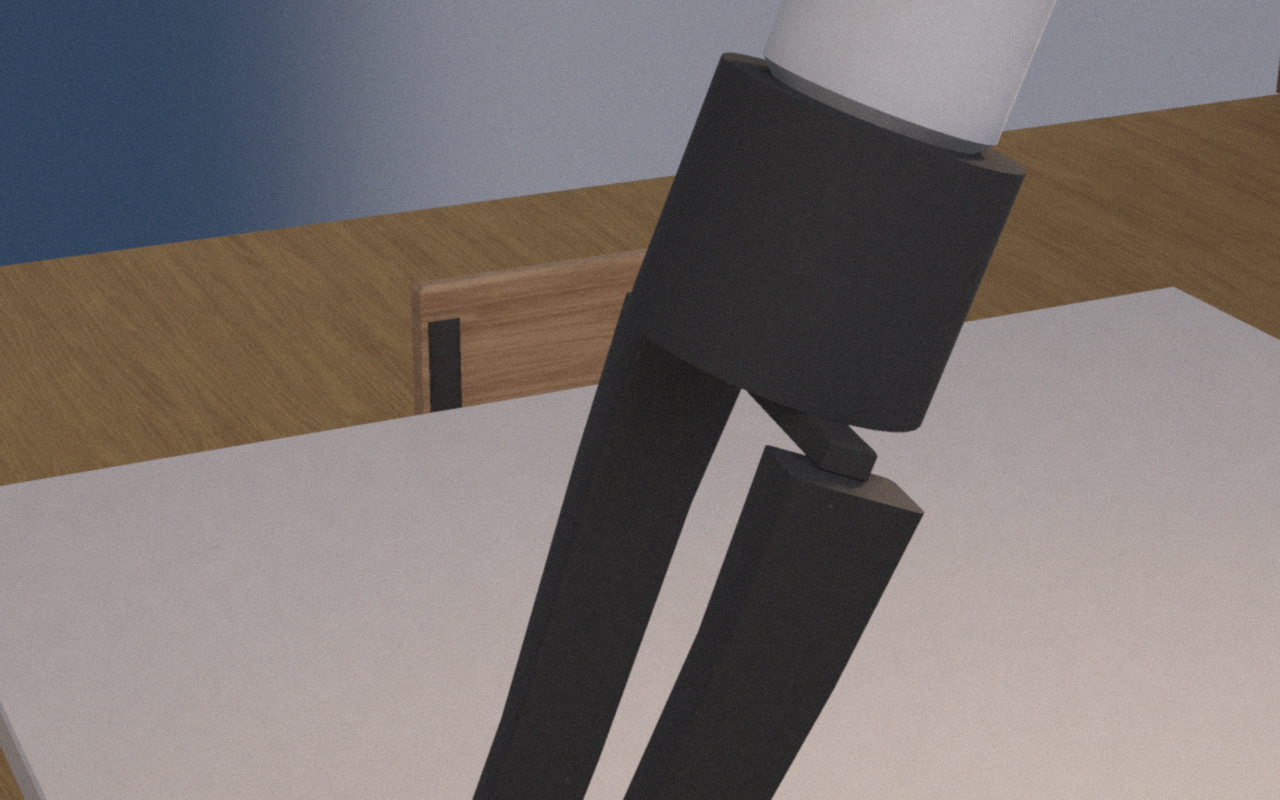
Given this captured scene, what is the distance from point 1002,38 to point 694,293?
72 mm

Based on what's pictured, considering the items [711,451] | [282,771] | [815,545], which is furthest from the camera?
[282,771]

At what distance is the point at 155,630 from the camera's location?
4.467 feet

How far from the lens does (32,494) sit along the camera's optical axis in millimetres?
1528

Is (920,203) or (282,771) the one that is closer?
(920,203)

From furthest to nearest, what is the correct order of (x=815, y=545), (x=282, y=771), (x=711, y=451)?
(x=282, y=771), (x=711, y=451), (x=815, y=545)

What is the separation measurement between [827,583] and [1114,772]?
82.8cm

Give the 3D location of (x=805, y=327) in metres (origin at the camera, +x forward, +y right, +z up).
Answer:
(0.446, 0.030, 0.013)

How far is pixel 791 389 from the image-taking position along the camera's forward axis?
449mm

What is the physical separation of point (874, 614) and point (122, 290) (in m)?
3.343

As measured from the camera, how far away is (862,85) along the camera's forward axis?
0.444 meters

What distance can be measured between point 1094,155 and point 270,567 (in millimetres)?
4159

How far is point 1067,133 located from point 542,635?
16.848 feet

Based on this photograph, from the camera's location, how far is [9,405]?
4014 millimetres

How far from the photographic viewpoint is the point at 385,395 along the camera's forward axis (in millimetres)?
4062

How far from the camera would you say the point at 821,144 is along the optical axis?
0.440 metres

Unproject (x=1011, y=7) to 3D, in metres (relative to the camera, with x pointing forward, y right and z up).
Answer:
(0.443, 0.067, 0.071)

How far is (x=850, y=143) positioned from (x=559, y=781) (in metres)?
0.169

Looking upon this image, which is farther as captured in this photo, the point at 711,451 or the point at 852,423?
the point at 711,451

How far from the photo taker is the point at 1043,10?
17.75 inches

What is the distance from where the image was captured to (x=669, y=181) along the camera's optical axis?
5.172 meters

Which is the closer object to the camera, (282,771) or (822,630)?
(822,630)

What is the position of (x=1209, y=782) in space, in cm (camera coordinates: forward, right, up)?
(121.8, 28.2, -18.9)
